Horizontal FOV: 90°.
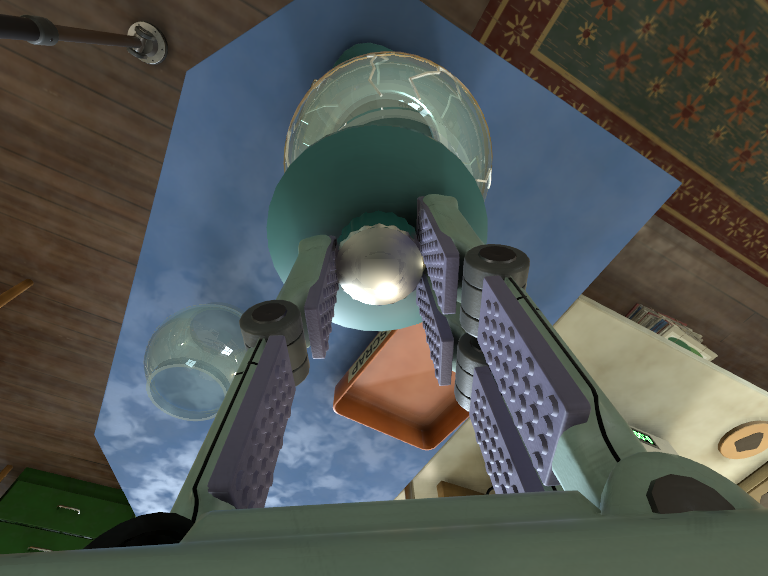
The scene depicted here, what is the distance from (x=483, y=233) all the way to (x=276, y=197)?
0.081m

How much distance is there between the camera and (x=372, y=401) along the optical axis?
56.0 centimetres

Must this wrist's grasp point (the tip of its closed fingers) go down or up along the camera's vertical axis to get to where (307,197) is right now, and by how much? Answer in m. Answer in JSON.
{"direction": "up", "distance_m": 0.030}

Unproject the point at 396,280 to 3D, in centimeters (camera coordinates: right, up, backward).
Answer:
(0.4, 0.3, -13.4)

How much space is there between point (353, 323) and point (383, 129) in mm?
82

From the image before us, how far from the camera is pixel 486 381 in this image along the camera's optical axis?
3.65 inches

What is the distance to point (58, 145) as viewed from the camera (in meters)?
1.163

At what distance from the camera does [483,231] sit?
15.3 centimetres

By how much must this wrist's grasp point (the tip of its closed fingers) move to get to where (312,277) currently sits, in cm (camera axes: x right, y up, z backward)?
(-1.9, 0.0, 1.8)

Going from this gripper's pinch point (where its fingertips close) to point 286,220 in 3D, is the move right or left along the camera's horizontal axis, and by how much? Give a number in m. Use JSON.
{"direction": "left", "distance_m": 0.035}

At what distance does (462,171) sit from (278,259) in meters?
0.079

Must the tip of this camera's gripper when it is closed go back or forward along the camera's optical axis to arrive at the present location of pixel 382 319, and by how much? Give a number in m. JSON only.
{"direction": "forward", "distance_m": 0.039}

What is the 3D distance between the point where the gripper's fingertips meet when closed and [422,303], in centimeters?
1.9

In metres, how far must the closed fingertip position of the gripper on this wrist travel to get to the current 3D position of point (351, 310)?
0.038

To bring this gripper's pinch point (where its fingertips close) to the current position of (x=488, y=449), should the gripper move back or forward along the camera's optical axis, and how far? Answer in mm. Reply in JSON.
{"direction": "back", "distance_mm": 41}

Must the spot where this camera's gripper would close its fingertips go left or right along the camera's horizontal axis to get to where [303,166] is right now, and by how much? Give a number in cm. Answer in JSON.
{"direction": "left", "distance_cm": 2.7}

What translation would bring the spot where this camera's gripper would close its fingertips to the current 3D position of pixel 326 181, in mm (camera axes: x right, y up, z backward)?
(-19, 34, -7)

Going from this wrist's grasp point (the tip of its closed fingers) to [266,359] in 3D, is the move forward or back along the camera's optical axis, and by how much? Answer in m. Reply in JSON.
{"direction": "back", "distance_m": 0.048}

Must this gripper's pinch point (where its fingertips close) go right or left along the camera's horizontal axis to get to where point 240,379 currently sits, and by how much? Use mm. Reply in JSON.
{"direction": "left", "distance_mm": 27}

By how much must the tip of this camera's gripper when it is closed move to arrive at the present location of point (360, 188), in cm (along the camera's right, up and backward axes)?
(-0.7, 3.2, -0.7)
